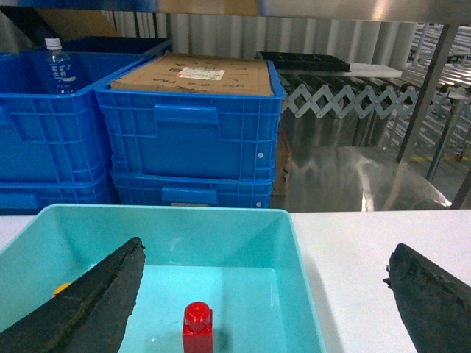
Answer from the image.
gripper lateral delta to the blue box at (294,243) (millimetres): 50 right
the blue box at (294,243) depth value (millimetres): 331
